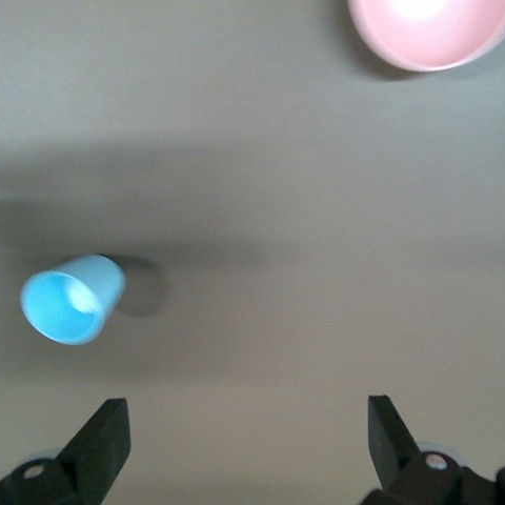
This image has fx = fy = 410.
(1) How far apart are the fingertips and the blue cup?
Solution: 35.0 centimetres
